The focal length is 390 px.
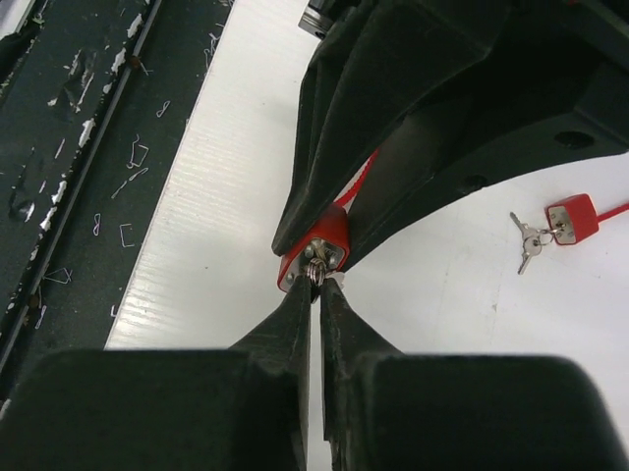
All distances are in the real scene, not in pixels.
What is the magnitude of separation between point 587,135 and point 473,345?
0.696 ft

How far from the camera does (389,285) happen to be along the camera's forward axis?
25.1 centimetres

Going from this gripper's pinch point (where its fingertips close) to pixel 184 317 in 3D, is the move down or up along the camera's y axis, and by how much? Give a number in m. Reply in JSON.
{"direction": "down", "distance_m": 0.023}

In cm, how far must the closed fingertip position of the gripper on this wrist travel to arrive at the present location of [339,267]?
1.3

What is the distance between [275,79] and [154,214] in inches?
4.48

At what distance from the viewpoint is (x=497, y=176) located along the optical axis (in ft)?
0.360

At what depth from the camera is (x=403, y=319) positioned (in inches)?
9.89

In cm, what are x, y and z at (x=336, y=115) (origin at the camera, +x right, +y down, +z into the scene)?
(0.5, -3.4, 10.5)

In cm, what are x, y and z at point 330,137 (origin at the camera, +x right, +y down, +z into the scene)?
(0.4, -3.0, 11.2)

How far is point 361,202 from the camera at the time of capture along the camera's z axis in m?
0.159

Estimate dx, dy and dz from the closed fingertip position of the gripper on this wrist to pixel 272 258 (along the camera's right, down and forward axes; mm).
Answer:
(-26, -8, 78)

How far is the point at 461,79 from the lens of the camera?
0.364ft

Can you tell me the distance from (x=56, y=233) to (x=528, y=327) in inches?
12.39

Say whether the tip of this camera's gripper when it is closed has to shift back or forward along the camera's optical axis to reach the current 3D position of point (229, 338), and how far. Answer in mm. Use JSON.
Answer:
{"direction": "forward", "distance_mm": 64}

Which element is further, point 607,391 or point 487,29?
point 607,391

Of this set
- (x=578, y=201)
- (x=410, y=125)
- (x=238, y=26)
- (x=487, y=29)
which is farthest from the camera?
(x=578, y=201)

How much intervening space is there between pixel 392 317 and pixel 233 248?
0.110 metres

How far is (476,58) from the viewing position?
0.074 m

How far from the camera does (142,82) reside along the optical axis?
0.232 metres

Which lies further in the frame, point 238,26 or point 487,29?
point 238,26

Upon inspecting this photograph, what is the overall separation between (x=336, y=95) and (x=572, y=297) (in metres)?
0.297

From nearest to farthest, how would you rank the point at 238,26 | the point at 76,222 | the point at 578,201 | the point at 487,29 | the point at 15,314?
the point at 487,29, the point at 15,314, the point at 76,222, the point at 238,26, the point at 578,201

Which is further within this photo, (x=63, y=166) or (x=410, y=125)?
(x=63, y=166)

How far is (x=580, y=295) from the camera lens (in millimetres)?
308

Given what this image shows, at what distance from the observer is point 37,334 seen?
198mm

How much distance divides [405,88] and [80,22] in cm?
21.0

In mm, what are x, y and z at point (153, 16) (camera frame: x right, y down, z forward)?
(-102, -139, 235)
